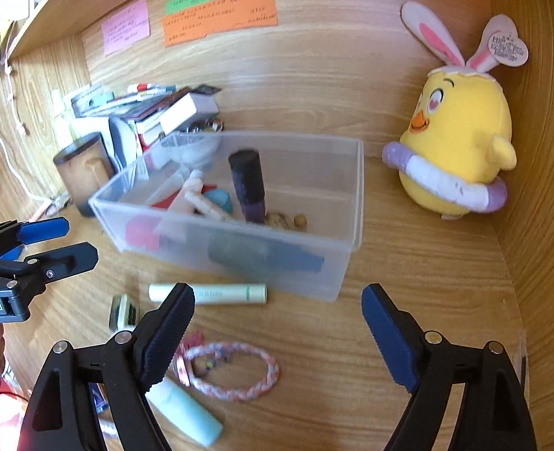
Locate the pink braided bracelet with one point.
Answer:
(237, 368)

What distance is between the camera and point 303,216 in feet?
0.864

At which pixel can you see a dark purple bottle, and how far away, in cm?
(247,186), 20.3 cm

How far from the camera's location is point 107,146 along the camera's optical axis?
30.1 centimetres

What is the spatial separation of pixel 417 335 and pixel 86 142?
1.312ft

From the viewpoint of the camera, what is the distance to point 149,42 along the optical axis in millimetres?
313

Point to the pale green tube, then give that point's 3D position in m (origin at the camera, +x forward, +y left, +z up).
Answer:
(217, 293), at (0.191, 0.048, -0.056)

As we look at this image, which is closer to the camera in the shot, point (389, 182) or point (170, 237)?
point (170, 237)

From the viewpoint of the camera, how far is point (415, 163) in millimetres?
199

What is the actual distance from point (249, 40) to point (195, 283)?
1.126ft

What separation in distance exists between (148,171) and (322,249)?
0.815ft

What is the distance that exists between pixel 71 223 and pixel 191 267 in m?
0.285

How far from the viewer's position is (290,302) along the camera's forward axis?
0.196 metres

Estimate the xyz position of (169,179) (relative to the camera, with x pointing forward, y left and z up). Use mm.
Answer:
(322, 153, 65)

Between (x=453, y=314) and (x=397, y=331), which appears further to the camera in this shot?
(x=453, y=314)

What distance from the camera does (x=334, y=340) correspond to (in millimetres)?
166

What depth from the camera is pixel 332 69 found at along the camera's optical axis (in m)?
0.294

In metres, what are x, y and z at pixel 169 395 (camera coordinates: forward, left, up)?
(0.125, 0.073, -0.116)

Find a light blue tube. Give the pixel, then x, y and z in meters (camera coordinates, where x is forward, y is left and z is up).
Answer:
[186,412], at (0.119, 0.060, -0.124)

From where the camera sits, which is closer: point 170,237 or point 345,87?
point 170,237

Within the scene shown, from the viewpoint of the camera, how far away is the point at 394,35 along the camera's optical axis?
0.227 m

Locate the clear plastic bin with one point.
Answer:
[355,182]
